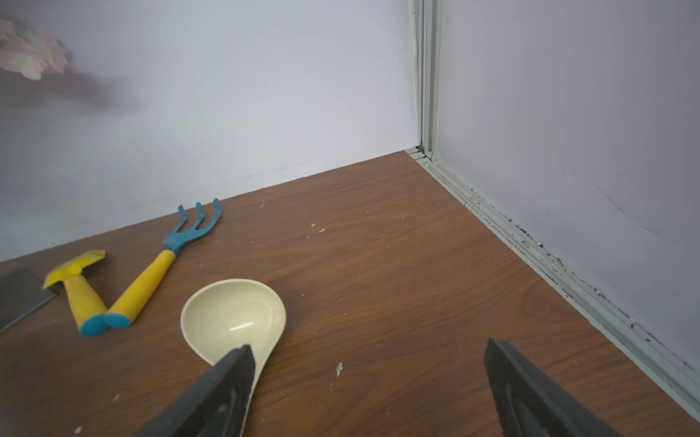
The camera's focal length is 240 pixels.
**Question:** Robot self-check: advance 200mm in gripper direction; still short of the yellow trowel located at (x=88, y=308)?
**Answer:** No.

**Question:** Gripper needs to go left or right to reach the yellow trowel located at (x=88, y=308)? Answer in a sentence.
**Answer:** Relative to my fingers, the yellow trowel located at (x=88, y=308) is on my left.

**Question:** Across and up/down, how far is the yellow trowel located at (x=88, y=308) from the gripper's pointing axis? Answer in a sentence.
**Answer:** To line the gripper up with the yellow trowel located at (x=88, y=308) in its own frame, it should move 321mm to the left and 129mm down.

